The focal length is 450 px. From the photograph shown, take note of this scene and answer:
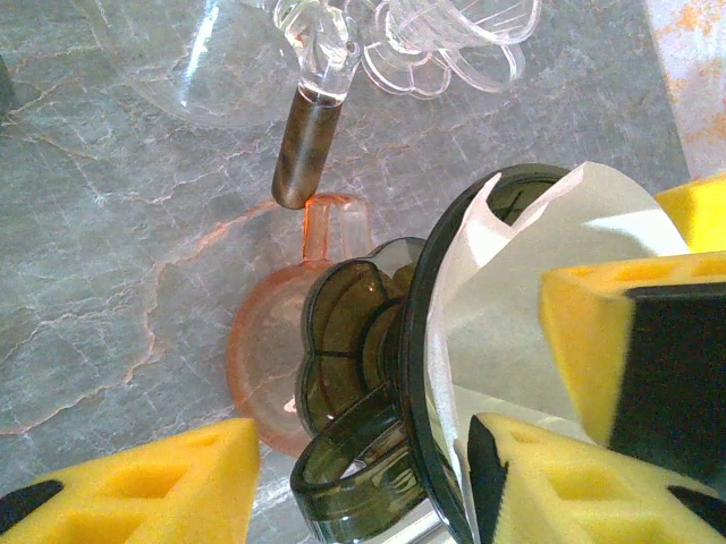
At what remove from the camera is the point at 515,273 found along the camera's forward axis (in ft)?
0.375

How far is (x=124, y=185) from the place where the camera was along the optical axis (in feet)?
0.715

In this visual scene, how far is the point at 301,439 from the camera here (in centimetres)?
23.8

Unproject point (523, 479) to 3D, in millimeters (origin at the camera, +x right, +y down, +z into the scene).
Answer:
(24, 30, 64)

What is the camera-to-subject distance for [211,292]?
23.1cm

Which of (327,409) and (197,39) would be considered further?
(197,39)

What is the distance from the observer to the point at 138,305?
21.3cm

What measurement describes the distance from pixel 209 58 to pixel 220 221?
0.095 meters

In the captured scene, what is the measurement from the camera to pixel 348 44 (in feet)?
0.555

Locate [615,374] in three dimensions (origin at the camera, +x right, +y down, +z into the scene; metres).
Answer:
(0.048, 0.019, 0.083)

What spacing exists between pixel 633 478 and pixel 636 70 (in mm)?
585

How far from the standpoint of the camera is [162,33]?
0.239 metres

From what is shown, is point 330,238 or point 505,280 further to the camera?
point 330,238

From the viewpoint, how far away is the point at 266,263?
9.79 inches

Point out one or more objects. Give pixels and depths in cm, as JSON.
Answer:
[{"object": "smoky dark plastic dripper", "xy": [353, 341], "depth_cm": 16.5}, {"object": "orange translucent cup", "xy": [267, 353], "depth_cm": 23.6}]

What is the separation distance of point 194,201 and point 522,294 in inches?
7.09

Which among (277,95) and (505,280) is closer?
(505,280)

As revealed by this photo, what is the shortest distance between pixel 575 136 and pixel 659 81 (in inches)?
8.45
